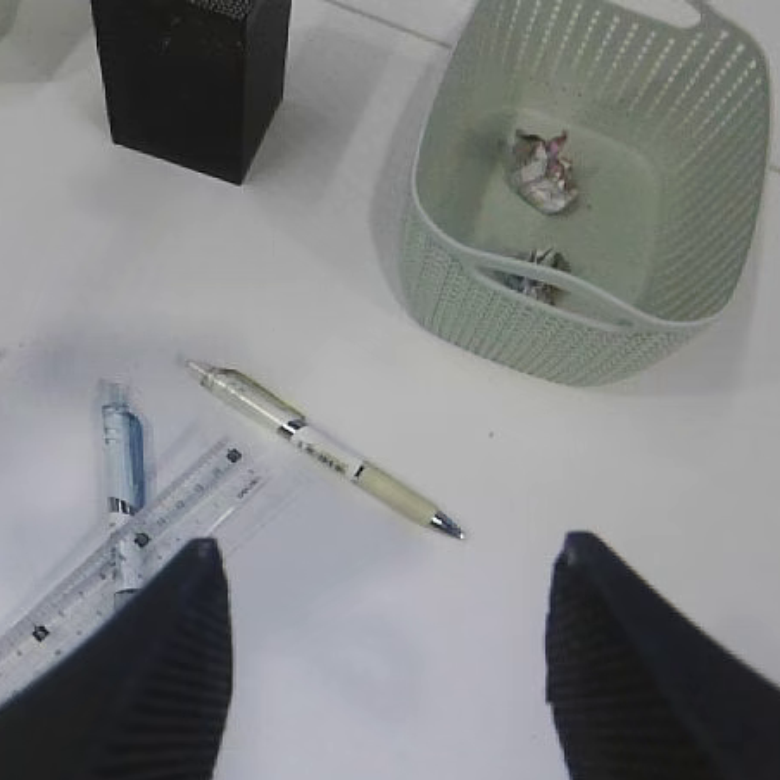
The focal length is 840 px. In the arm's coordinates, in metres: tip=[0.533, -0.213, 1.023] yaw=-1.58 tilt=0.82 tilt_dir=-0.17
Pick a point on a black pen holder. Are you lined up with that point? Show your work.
Black pen holder: at (190, 68)
Where the gripper would land, going straight down: (278, 665)
Offset right in the picture ≈ -0.050 m
Offset up in the picture ≈ 0.258 m
Picture right, in the arm's axes = (cos(yaw), sin(yaw)) = (cos(-1.58), sin(-1.58)) = (-0.009, -1.000)
Picture up, in the arm's axes = (-sin(yaw), cos(yaw)) = (1.000, -0.009)
Move = offset right * picture right + offset up * picture up = -0.050 * (-0.009, -1.000) + 0.258 * (1.000, -0.009) = (0.258, 0.048) m
Target = tip + move = (0.533, -0.213) + (0.258, 0.048) = (0.791, -0.165) m
Distance to move = sqrt(0.258^2 + 0.048^2) = 0.262 m
Lined up (within 0.02 m)? 0.262 >= 0.02, so no
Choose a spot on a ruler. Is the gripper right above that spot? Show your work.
Ruler: at (221, 482)
Where the gripper would land, going straight down: (278, 665)
Offset right in the picture ≈ -0.027 m
Offset up in the picture ≈ 0.077 m
Picture right, in the arm's axes = (cos(yaw), sin(yaw)) = (cos(-1.58), sin(-1.58)) = (-0.009, -1.000)
Picture up, in the arm's axes = (-sin(yaw), cos(yaw)) = (1.000, -0.009)
Move = offset right * picture right + offset up * picture up = -0.027 * (-0.009, -1.000) + 0.077 * (1.000, -0.009) = (0.077, 0.026) m
Target = tip + move = (0.533, -0.213) + (0.077, 0.026) = (0.610, -0.187) m
Distance to move = sqrt(0.077^2 + 0.026^2) = 0.081 m
Lined up (within 0.02 m)? 0.081 >= 0.02, so no
